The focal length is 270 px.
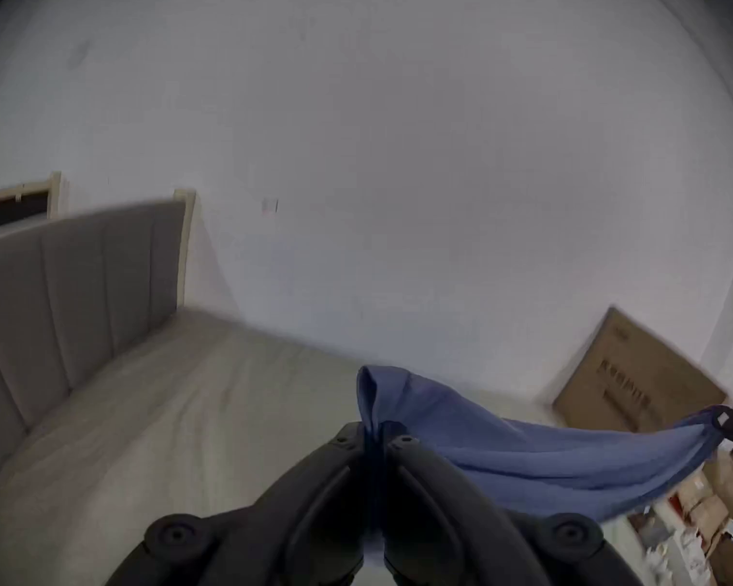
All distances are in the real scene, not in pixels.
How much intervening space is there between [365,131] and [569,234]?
708 mm

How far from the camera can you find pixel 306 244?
0.776 m

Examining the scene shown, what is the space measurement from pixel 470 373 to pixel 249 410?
0.727 meters

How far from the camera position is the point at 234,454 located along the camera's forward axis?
0.403 metres

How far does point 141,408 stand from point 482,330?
3.134 ft

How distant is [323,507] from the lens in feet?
0.193

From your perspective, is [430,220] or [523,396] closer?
[430,220]

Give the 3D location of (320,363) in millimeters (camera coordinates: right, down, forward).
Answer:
(-136, 202, 773)

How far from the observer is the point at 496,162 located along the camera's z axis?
2.233ft

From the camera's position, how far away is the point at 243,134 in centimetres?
67.4

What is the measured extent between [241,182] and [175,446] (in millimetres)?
696

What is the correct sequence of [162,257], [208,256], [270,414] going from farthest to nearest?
[208,256], [162,257], [270,414]

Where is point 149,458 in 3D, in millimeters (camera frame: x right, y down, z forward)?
(-378, 275, 316)

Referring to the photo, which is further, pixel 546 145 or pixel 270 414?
pixel 546 145

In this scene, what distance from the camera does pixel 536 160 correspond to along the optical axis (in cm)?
66.6

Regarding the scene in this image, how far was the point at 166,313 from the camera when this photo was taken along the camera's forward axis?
717mm

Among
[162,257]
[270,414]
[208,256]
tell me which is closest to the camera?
[270,414]

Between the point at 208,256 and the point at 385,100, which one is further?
the point at 208,256

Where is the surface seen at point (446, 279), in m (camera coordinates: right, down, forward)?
(0.238, -0.042, 0.796)

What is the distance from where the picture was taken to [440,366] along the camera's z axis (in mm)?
888

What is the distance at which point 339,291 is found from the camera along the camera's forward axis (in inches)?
32.15

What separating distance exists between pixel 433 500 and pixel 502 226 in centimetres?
82.2

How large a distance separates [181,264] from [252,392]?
0.507 m
